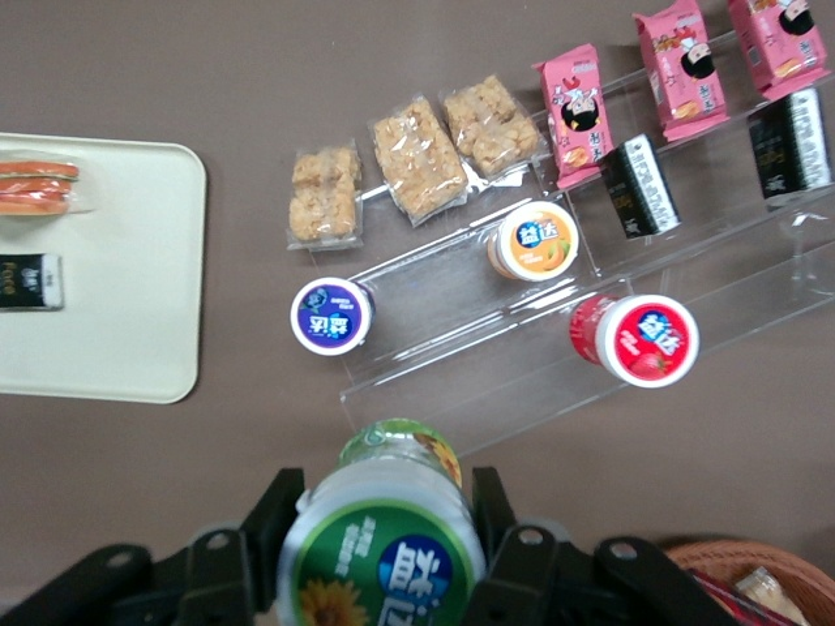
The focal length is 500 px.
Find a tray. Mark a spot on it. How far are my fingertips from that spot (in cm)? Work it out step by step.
Where the fingertips would meet: pixel (391, 486), depth ~ 15.5 cm
Tray: pixel (123, 338), depth ~ 52.2 cm
Forward = object depth - fingertip depth = 52.2 - 15.5 = 36.7 cm
Right of the fingertips ~ -30.4 cm
Down from the fingertips ~ -2.8 cm
Total distance = sqrt(forward**2 + right**2 + down**2) = sqrt(36.7**2 + (-30.4)**2 + (-2.8)**2) = 47.7 cm
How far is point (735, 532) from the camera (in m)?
0.532
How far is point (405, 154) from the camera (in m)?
0.483
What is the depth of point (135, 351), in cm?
52.3
